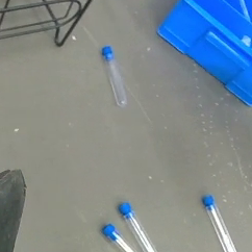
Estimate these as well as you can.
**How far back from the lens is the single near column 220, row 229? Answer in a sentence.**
The distance from the camera to the single near column 220, row 229 is 0.510 m.

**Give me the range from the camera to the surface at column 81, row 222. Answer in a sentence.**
The distance between the lens and the surface at column 81, row 222 is 0.442 m.

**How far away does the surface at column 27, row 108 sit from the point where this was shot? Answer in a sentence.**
From where the picture was taken, the surface at column 27, row 108 is about 0.472 m away.

